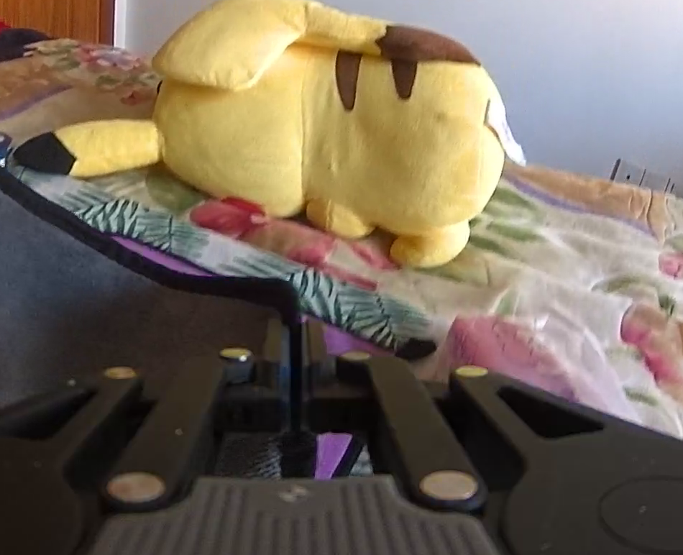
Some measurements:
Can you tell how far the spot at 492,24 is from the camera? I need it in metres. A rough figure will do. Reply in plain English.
I'd say 1.27 meters.
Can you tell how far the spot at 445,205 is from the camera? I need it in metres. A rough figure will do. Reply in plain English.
I'd say 0.49 meters.
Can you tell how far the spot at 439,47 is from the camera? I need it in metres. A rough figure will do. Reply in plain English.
I'd say 0.47 meters.
